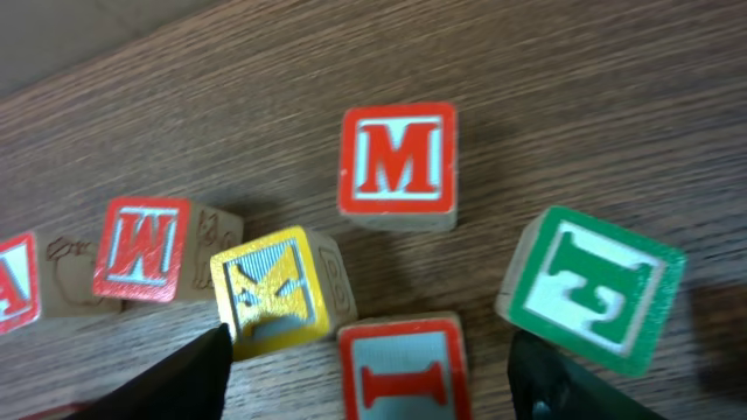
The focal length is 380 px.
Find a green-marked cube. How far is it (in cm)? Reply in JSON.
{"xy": [592, 275], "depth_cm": 8.6}
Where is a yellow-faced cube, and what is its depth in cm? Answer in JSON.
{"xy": [284, 295], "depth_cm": 10.1}
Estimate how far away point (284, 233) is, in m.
0.10
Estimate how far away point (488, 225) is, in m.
0.12
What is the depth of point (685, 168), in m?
0.11
